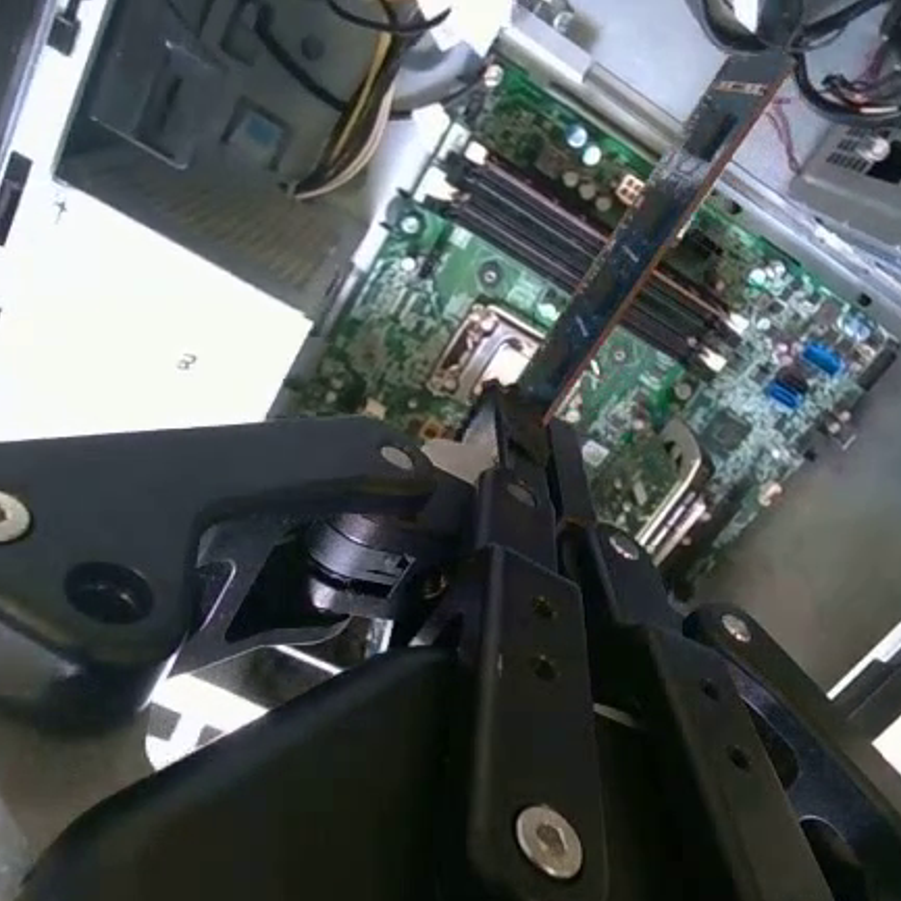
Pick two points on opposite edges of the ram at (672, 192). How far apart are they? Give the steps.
Physical size ≈ 7.9 cm
Endpoints: (536, 398), (768, 50)
Apparent size = √((768 − 536)² + (398 − 50)²) = 418 px
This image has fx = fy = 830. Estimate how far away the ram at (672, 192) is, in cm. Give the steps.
Depth = focal length × physical size ÷ apparent size = 830 × 7.9 ÷ 418 = 15.7 cm
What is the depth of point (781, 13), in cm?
32.8
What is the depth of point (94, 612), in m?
0.067
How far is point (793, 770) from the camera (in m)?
0.101
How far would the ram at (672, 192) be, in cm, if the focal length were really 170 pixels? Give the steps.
Depth = focal length × physical size ÷ apparent size = 170 × 7.9 ÷ 418 = 3.2 cm
